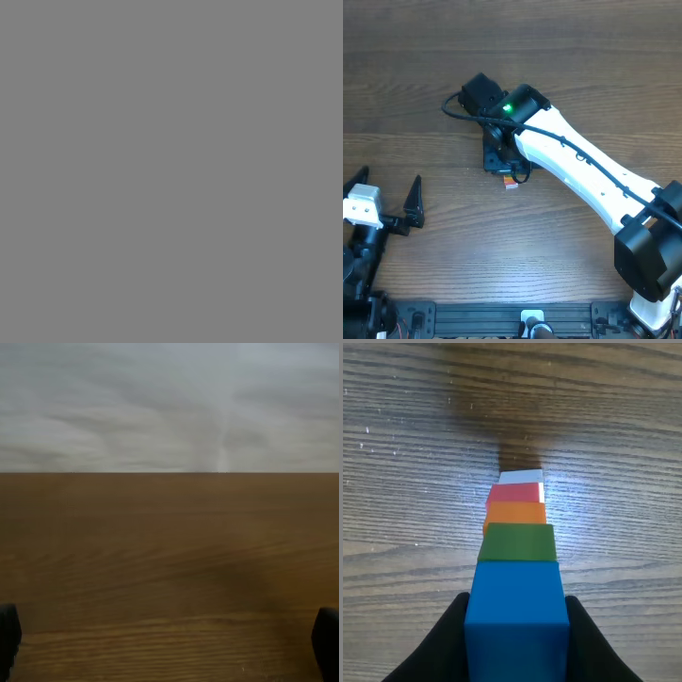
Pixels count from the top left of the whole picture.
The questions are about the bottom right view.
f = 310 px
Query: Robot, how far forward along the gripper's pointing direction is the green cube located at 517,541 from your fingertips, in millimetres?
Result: Roughly 19 mm ahead of the tips.
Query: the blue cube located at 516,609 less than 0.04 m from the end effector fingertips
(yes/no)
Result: yes
